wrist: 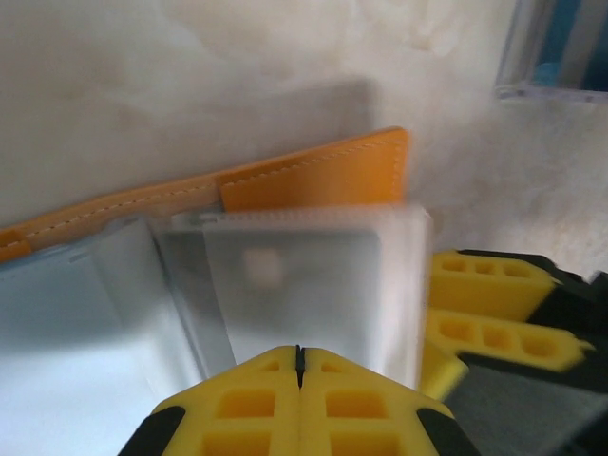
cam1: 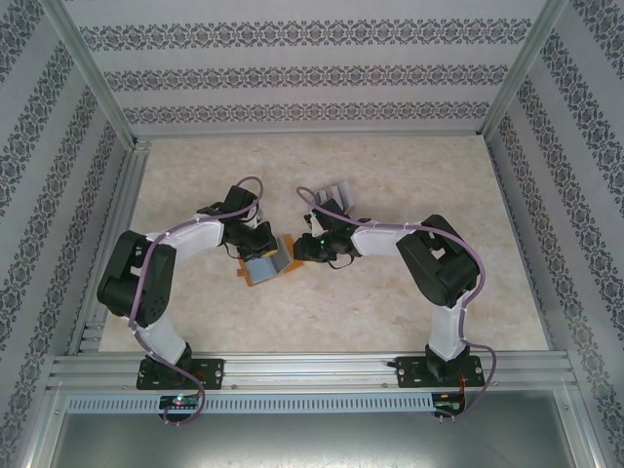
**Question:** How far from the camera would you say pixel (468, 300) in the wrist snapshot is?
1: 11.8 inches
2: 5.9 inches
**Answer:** 2

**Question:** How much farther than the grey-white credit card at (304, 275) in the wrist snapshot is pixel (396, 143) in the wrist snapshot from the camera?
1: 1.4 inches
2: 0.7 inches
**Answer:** 1

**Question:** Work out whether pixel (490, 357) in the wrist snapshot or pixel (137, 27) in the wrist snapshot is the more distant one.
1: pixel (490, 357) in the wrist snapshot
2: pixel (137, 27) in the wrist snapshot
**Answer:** 1

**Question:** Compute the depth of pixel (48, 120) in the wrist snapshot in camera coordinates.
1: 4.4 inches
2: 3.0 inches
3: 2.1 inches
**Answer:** 2

